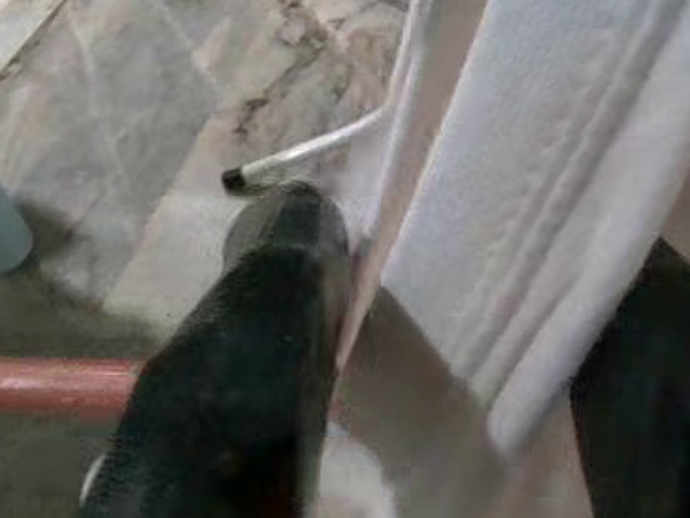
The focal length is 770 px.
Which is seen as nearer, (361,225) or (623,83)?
(623,83)

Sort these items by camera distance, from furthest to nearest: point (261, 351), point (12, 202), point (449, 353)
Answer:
point (12, 202) → point (449, 353) → point (261, 351)

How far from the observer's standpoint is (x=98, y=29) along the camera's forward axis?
3.809ft

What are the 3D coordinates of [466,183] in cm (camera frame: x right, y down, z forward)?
(1.2, -0.8, 7.8)

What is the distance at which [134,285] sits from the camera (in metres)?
0.942

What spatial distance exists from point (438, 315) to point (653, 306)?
24mm

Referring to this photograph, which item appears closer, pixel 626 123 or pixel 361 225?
pixel 626 123

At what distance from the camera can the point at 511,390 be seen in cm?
8.1

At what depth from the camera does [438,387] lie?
8.8 cm

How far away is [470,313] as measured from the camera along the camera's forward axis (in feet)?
0.266

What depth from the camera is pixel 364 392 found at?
9.4 cm

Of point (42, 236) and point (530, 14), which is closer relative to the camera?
point (530, 14)

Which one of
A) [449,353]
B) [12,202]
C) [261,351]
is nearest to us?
[261,351]

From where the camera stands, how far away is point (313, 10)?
4.167 ft

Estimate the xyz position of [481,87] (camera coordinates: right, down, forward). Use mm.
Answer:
(13, -17, 74)

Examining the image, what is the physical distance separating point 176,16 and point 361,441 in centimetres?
121.1

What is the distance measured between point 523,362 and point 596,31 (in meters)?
0.034

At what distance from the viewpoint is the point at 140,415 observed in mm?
61

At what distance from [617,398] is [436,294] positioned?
23mm

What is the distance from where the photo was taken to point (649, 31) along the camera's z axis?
0.063 meters

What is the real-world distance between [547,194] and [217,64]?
3.763ft

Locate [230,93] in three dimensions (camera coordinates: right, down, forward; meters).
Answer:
(-0.170, -0.247, 1.134)
